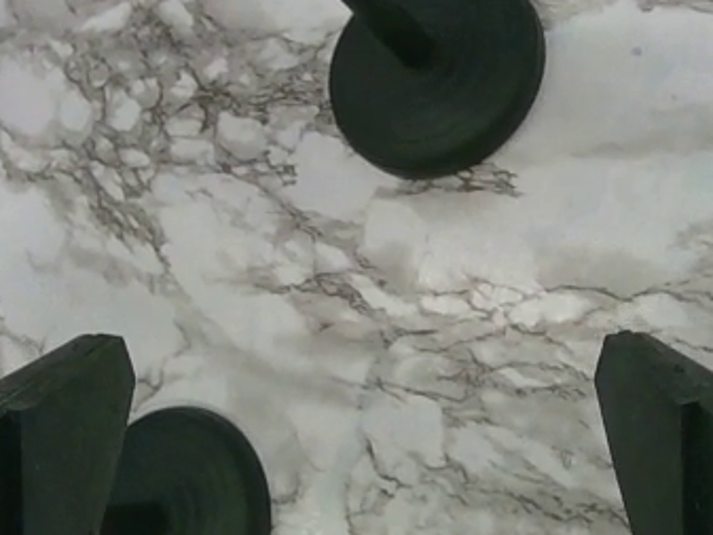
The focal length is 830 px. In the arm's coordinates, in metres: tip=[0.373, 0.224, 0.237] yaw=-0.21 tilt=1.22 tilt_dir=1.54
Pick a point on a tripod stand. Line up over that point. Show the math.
Tripod stand: pixel (441, 51)
Spot straight below the gripper: (614, 438)
Gap right in the image ~ -0.061 m
Gap up in the image ~ 0.180 m
Image right, in the arm's axes = (cos(yaw), sin(yaw)) = (cos(-0.21), sin(-0.21)) = (0.978, -0.208)
Image up, in the arm's axes = (-sin(yaw), cos(yaw)) = (0.208, 0.978)
Move = gap right * image right + gap up * image up = -0.061 * (0.978, -0.208) + 0.180 * (0.208, 0.978) = (-0.022, 0.189) m
Goal = tip + move = (0.373, 0.224) + (-0.022, 0.189) = (0.351, 0.413) m
Length of the move = sqrt((-0.022)**2 + 0.189**2) = 0.190 m
Lined up before moving (within 0.02 m)? 0.190 >= 0.02, so no
